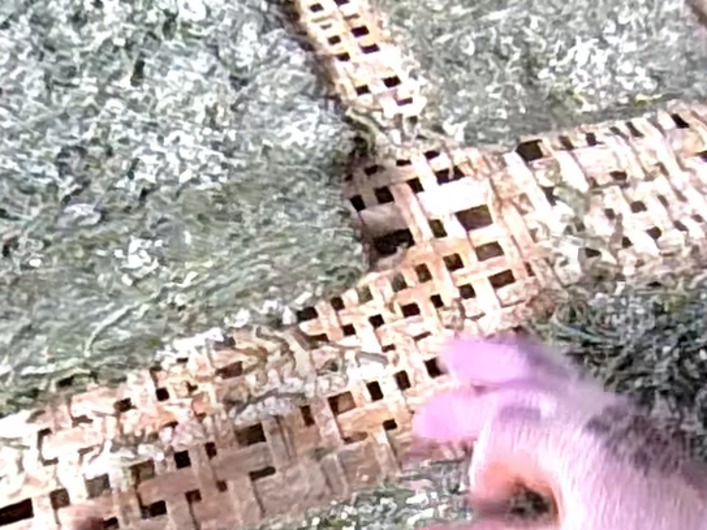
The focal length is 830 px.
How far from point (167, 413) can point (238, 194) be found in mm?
121

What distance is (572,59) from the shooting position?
0.55 metres

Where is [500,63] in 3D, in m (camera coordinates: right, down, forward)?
(0.096, -0.130, 0.539)

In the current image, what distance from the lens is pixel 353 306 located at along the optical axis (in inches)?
18.35

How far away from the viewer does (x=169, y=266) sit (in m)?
0.43

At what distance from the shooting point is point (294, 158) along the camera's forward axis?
1.656 feet

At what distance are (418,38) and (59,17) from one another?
0.809 feet

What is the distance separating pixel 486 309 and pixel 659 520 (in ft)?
0.62

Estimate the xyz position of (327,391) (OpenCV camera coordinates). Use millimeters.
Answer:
(-13, 68, 441)

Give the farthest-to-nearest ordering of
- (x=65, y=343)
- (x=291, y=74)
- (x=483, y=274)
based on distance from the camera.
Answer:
(x=291, y=74), (x=483, y=274), (x=65, y=343)

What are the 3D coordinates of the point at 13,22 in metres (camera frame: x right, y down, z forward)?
(-0.229, -0.163, 0.582)

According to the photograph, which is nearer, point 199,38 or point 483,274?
point 483,274

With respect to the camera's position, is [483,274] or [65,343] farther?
[483,274]

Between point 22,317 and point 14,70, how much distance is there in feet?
0.70

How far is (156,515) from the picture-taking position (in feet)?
1.34

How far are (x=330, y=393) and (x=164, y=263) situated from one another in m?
0.11

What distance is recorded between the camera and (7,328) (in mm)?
408

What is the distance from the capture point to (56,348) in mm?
406

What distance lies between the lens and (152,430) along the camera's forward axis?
0.43 m

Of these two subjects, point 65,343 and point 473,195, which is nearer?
point 65,343

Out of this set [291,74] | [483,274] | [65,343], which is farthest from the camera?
[291,74]

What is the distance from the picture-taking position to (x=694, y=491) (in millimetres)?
301

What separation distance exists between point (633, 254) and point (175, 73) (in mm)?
311
